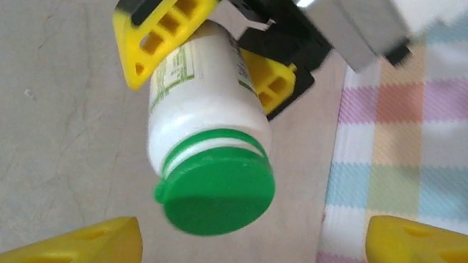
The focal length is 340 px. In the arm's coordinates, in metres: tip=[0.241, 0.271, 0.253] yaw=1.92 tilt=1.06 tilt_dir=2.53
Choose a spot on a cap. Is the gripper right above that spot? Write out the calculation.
Cap: at (217, 193)
Spot straight below the gripper: (169, 217)
Error right in the image ≈ 0.011 m
Error up in the image ≈ 0.008 m
Image right, in the arm's axes = (cos(yaw), sin(yaw)) = (cos(1.92), sin(1.92)) = (-0.342, 0.940)
Image up, in the arm's axes = (-sin(yaw), cos(yaw)) = (-0.940, -0.342)
Move = error right * image right + error up * image up = 0.011 * (-0.342, 0.940) + 0.008 * (-0.940, -0.342) = (-0.011, 0.008) m
Goal = tip + move = (0.241, 0.271) + (-0.011, 0.008) = (0.230, 0.279) m
Distance to move = sqrt((-0.011)^2 + 0.008^2) = 0.014 m
Lined up (within 0.02 m)? 0.014 < 0.02, so yes
